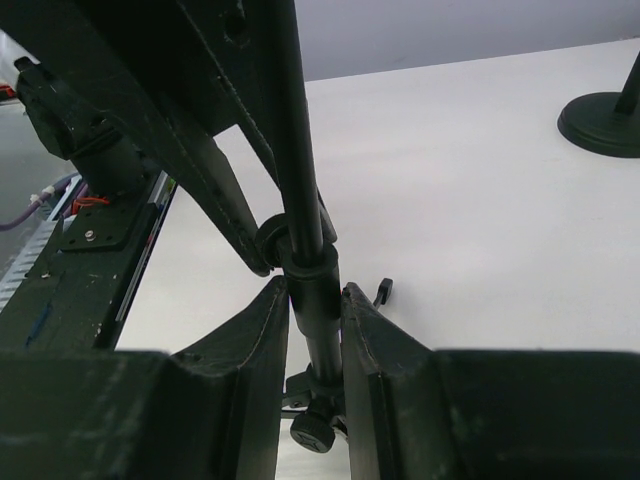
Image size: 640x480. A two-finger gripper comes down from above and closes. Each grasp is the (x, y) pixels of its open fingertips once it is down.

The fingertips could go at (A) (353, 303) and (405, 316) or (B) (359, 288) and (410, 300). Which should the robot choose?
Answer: B

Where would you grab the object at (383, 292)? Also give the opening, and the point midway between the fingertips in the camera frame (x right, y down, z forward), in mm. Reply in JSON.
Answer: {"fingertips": [[359, 285], [412, 298]], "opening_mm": 43, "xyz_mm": [50, 41, 308]}

